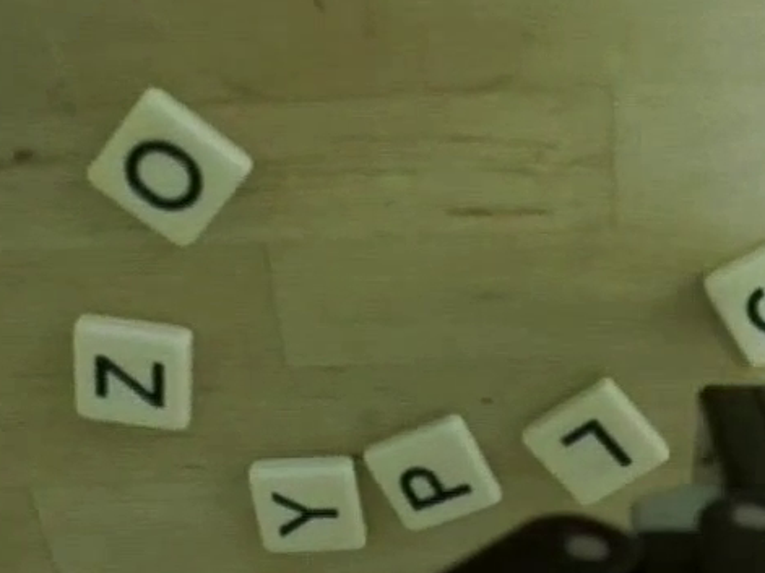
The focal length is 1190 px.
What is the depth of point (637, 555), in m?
0.122
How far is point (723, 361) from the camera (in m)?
0.200
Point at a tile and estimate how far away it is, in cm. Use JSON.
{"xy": [596, 443], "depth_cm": 20.6}
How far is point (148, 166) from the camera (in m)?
0.180
